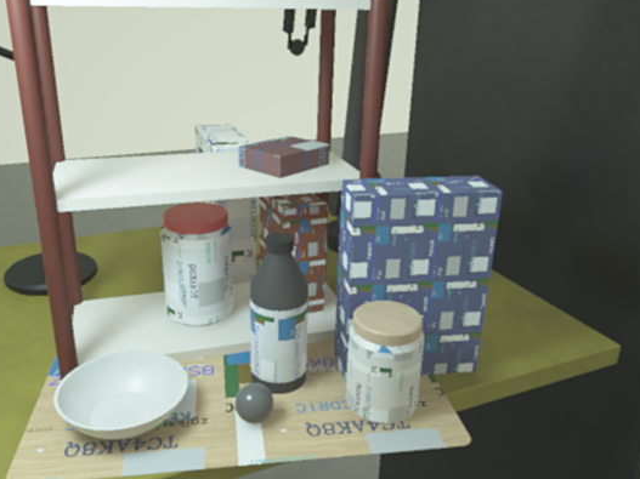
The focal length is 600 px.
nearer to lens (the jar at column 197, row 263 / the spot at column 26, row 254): the jar at column 197, row 263
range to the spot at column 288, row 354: 646 mm
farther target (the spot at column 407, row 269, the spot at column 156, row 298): the spot at column 156, row 298
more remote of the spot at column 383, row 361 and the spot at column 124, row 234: the spot at column 124, row 234
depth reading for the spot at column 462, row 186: 645 mm
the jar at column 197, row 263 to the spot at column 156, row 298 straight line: 140 mm
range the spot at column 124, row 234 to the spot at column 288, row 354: 550 mm
